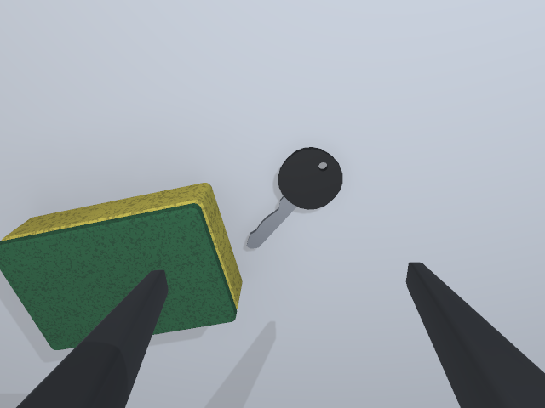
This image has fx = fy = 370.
If I'm looking through this camera, how far away is the key near (301, 189)?
[A] 26.1 cm [B] 42.1 cm [C] 67.8 cm [D] 16.2 cm
[D]
If I'm looking through this camera, how far away is the surface at (138, 238)?
[A] 30.3 cm [B] 14.7 cm
[B]
If I'm looking through this camera, how far away is the sponge near (115, 255)?
[A] 15.1 cm [B] 9.1 cm [C] 24.8 cm
[A]
If I'm looking through this camera, how far away is the surface at (21, 103)?
[A] 9.0 cm [B] 26.7 cm [C] 5.2 cm [D] 15.5 cm
[D]
If I'm looking through this camera, how far away is the surface at (164, 155)?
[A] 8.7 cm [B] 2.6 cm [C] 4.7 cm [D] 16.2 cm
[D]
If I'm looking through this camera, how far away is the surface at (405, 356)?
[A] 64.8 cm [B] 36.6 cm [C] 11.7 cm [D] 20.7 cm
[D]
What's the z-distance of the surface at (268, 317) from the camera?
[A] 19.8 cm [B] 9.4 cm
[A]
Where along the depth axis is the surface at (412, 215), counting from the camera?
[A] 16.9 cm [B] 4.2 cm [C] 8.5 cm
[A]
